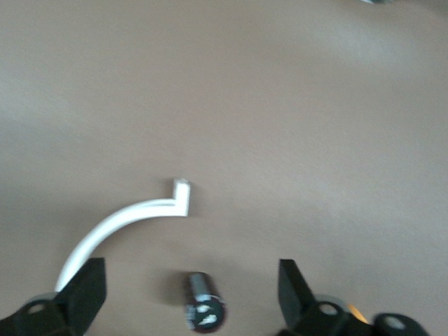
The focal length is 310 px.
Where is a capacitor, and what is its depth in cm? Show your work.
Position in the image: (205, 306)
Opposite edges: (186, 303), (224, 302)
Size in the image = sqrt((224 - 186)**2 + (303 - 302)**2) = 38 px
Actual size ~ 2.7 cm
Distance = focal length * actual size / size in the image = 310 * 2.7 / 38 = 22.0 cm
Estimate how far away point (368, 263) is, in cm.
28.7
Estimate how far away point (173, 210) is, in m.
0.233
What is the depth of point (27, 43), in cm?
24.3
